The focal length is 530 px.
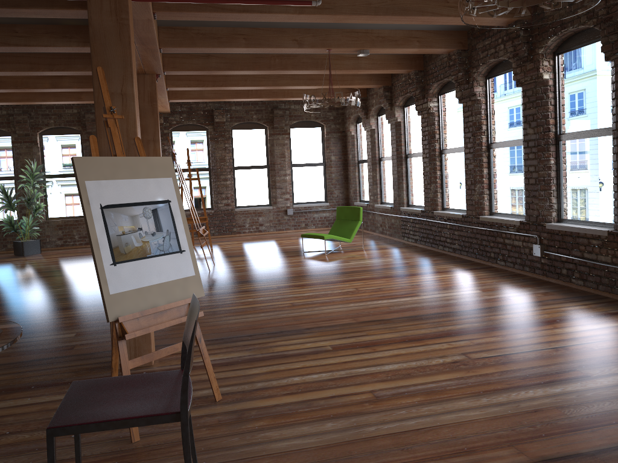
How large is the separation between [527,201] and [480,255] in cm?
140

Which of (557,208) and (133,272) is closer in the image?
(133,272)

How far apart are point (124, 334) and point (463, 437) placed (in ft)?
6.21

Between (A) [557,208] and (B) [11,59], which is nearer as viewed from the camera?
(A) [557,208]

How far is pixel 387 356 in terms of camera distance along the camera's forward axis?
403 cm

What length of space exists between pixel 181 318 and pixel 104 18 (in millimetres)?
2274

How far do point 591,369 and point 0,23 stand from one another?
23.0 ft

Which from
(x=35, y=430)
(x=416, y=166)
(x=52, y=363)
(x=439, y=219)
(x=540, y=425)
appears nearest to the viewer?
(x=540, y=425)

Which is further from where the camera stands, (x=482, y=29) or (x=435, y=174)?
(x=435, y=174)

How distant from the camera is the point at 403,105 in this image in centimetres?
1058

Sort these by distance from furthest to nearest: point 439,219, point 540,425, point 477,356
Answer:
point 439,219
point 477,356
point 540,425

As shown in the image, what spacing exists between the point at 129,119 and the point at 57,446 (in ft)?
7.32

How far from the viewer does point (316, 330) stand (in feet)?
15.8

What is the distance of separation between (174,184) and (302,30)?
14.4ft

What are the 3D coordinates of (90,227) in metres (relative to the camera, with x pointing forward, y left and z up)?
(2.99, 1.22, -0.12)

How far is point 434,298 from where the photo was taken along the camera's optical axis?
5.82 meters

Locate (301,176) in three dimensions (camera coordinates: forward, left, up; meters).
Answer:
(13.90, 0.20, 0.78)

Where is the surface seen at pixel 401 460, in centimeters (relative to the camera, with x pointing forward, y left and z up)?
(257, -44, -122)

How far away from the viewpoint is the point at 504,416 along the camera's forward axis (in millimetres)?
2972

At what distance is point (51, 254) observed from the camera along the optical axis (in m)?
11.6

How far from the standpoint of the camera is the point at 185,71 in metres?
8.33

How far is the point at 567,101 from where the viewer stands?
619cm

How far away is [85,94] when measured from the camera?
1070cm
